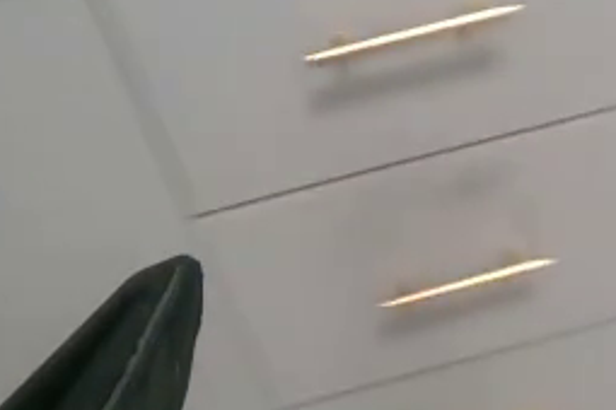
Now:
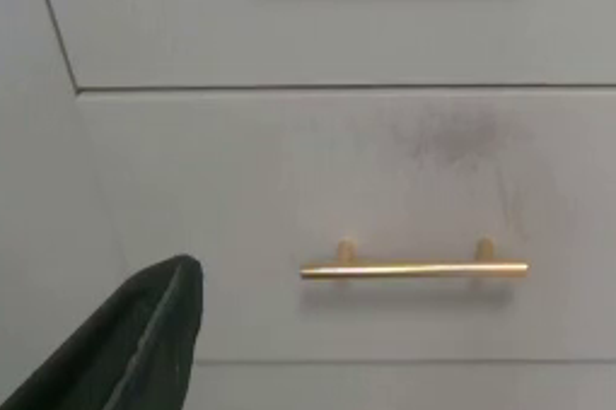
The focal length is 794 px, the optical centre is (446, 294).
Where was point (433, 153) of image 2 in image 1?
[455, 197]
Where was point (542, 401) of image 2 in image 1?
[571, 366]
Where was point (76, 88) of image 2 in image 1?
[194, 214]
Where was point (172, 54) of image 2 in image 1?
[260, 175]
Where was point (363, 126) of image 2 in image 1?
[403, 191]
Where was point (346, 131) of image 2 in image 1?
[391, 198]
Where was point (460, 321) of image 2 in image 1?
[497, 319]
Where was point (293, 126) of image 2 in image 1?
[352, 205]
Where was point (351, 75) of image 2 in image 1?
[388, 158]
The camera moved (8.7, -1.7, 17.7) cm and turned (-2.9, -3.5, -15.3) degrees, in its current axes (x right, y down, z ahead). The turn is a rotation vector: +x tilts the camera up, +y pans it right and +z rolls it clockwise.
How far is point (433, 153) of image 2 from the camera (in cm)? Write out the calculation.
Same point in image 1: (455, 197)
Lens distortion: small
Without the rotation = (455, 197) rotated by (2.9, 3.5, 15.3) degrees = (534, 168)
Disparity in x = 534 - 433 = 101 px
Pixels from centre = 534 - 446 = 88 px
Depth = (focal length * move right - pixels from centre * move ahead) / disparity = (794 * 8.7 - 88 * 17.7) / 101 = (6907.8 - 1557.6) / 101 = 5350.2 / 101 = 53.0 cm
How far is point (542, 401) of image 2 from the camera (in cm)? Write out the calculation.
Same point in image 1: (571, 366)
Lens distortion: small
Without the rotation = (571, 366) rotated by (2.9, 3.5, 15.3) degrees = (602, 364)
Disparity in x = 602 - 542 = 60 px
Pixels from centre = 602 - 446 = 156 px
Depth = (focal length * move right - pixels from centre * move ahead) / disparity = (794 * 8.7 - 156 * 17.7) / 60 = (6907.8 - 2761.2) / 60 = 4146.6 / 60 = 69.1 cm
